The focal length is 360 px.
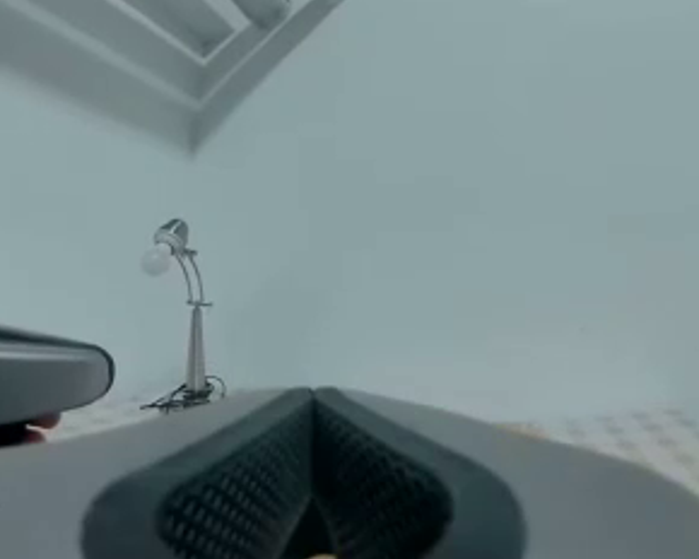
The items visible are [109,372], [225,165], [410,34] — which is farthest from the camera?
[225,165]

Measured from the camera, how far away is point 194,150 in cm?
102.6

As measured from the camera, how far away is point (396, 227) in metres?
0.814

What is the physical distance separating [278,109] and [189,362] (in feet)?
2.312

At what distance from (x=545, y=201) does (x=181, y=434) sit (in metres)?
0.801

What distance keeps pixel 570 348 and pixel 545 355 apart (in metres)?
0.050

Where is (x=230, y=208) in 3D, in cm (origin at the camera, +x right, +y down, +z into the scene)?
(-33.5, -19.5, 96.6)

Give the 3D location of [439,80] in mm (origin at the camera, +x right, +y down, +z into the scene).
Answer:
(229, -471, 783)

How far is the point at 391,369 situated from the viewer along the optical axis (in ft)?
2.657

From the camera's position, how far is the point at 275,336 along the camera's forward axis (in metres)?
0.905

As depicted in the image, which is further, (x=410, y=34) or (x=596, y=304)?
(x=410, y=34)

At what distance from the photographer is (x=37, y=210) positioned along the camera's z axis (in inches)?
23.67

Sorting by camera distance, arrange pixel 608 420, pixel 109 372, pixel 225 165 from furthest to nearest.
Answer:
pixel 225 165 > pixel 608 420 > pixel 109 372

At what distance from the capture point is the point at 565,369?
2.277ft

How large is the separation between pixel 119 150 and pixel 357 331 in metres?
0.761

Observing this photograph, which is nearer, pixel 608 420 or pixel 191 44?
pixel 608 420

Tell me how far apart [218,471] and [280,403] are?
0.037 metres

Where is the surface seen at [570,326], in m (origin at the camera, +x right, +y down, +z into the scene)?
(0.443, 0.106, 0.694)

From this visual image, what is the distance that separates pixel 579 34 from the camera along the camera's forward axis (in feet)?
2.197

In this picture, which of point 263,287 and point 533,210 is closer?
point 533,210

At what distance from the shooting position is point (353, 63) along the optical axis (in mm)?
859

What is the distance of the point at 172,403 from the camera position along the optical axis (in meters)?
0.712

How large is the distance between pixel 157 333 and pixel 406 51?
100.6 centimetres
